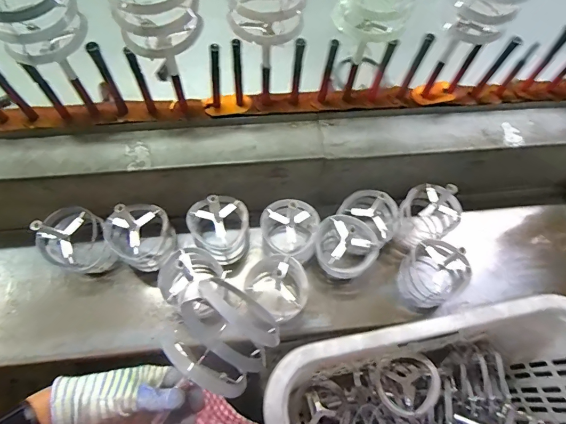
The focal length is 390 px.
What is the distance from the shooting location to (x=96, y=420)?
0.408 m

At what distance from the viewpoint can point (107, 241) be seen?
0.783 m

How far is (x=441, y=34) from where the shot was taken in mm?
648

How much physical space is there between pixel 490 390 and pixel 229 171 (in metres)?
0.679

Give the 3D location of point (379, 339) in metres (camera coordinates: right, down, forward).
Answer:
(0.162, 0.212, 0.645)

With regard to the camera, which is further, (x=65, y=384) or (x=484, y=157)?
(x=484, y=157)

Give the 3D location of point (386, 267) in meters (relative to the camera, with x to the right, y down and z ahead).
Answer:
(0.229, 0.122, 0.852)

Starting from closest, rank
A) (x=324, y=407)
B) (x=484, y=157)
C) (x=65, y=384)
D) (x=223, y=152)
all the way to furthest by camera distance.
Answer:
(x=65, y=384) → (x=223, y=152) → (x=484, y=157) → (x=324, y=407)

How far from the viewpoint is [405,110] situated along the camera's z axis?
780 mm

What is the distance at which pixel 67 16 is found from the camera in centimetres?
51.8

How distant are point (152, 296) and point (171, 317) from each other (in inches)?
2.23

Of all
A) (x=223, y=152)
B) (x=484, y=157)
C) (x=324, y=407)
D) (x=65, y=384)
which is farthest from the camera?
(x=324, y=407)

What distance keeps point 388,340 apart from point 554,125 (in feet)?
1.894

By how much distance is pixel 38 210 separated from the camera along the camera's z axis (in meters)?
0.813

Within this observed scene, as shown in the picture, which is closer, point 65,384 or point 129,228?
point 65,384

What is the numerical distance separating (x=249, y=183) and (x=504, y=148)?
511mm

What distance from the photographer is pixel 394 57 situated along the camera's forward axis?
1.262m

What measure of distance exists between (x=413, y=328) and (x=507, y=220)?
50.7cm

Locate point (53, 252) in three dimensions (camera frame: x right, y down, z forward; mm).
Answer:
(-455, 81, 764)

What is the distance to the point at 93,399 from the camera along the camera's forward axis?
0.412 m

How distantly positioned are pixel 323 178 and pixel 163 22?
409mm

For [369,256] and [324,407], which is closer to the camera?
[369,256]

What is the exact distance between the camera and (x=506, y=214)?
0.979 m
